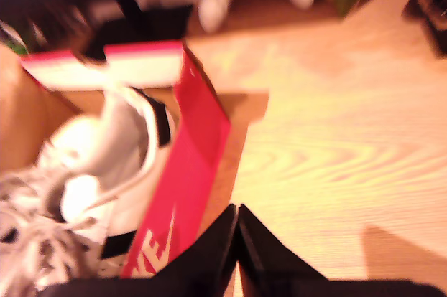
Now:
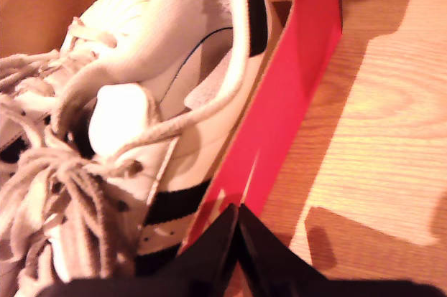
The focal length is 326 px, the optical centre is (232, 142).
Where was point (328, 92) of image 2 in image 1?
[227, 162]
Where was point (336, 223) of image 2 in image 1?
hidden
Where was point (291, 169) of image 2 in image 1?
[208, 217]
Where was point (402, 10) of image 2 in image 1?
[265, 105]
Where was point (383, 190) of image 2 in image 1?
[265, 217]
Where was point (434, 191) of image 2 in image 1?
[293, 210]
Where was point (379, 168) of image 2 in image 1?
[261, 204]
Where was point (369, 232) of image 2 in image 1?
hidden
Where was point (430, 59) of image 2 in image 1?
[283, 132]
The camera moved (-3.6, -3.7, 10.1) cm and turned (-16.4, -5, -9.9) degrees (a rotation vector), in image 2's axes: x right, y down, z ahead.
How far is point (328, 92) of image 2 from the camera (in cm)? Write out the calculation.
Match in image 1: (227, 162)
Lens distortion: small
Without the rotation = (227, 162) rotated by (16.4, 5, 9.9) degrees = (261, 69)
Parallax in x = 261 - 328 = -67 px
Pixels from centre = 261 - 232 = 29 px
Depth = (focal length * move right - pixels from centre * move ahead) / parallax = (326 * (-3.6) - 29 * 10.1) / (-67) = (-1173.6 - 292.9) / (-67) = -1466.5 / (-67) = 21.9 cm
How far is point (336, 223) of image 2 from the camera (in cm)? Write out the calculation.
Match in image 1: hidden, so can't triangulate
Depth ≈ 18.4 cm
